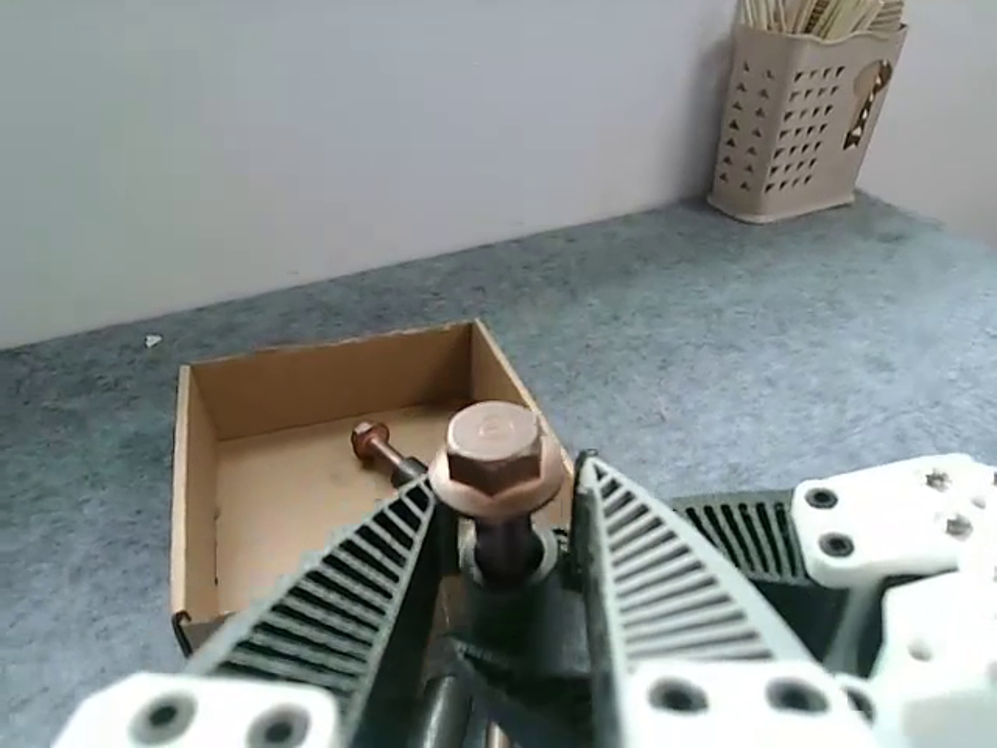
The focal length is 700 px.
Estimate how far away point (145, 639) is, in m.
0.277
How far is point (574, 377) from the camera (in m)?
0.431
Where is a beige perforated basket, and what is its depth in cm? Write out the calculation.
Position in the image: (796, 117)
Opposite edges: (791, 216), (819, 41)
Size in the image = sqrt((819 - 791)**2 + (216 - 41)**2) = 177 px
True size ~ 15.2 cm
Distance from the camera = focal length * true size / size in the image = 700 * 15.2 / 177 = 60.1 cm
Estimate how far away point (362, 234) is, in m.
0.523
